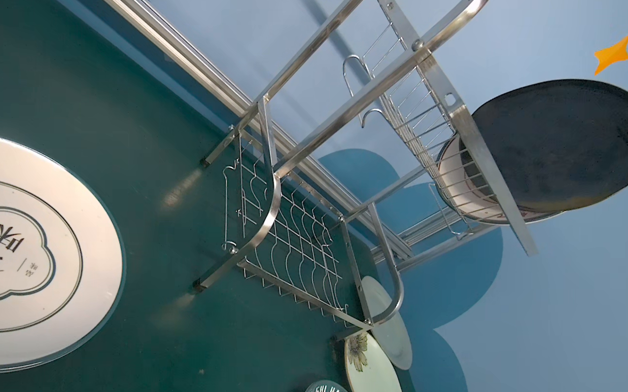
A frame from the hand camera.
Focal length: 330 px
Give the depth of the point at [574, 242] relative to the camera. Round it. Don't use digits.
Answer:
thirty-two inches
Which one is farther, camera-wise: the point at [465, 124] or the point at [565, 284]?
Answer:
the point at [565, 284]
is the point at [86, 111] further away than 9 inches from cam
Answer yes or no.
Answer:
yes
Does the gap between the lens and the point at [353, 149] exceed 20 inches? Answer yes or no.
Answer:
yes
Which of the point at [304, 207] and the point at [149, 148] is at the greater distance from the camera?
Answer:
the point at [304, 207]
